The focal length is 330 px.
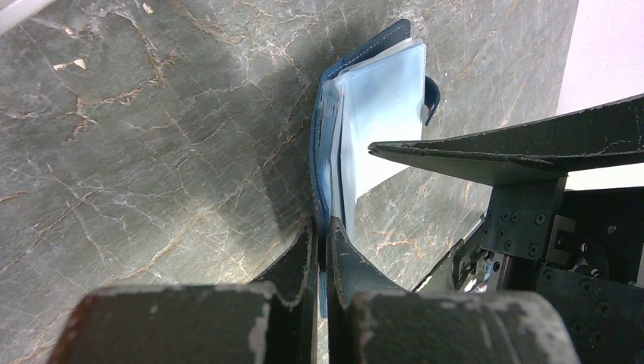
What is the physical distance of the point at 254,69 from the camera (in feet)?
0.52

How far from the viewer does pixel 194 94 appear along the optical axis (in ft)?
0.46

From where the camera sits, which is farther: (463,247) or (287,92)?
(463,247)

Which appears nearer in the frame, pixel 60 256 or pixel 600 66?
pixel 60 256

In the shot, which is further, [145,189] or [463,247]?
[463,247]

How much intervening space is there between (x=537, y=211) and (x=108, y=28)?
0.633 feet

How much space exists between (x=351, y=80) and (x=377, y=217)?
132 mm

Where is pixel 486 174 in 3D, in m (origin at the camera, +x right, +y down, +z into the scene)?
(0.081, -0.005, 0.166)

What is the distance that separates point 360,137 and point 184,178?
0.10 metres

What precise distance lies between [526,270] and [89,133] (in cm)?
19.8

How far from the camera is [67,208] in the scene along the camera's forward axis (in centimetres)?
12.1

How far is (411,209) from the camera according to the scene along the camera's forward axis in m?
0.30

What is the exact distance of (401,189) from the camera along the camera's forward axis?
28.1cm

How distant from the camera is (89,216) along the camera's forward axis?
127 millimetres

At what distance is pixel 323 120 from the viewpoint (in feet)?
0.50

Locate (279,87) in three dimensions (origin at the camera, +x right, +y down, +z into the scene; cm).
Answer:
(-2.5, -4.9, 17.0)

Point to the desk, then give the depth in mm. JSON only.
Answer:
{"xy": [151, 151], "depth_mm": 136}

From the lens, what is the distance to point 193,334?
3.2 centimetres
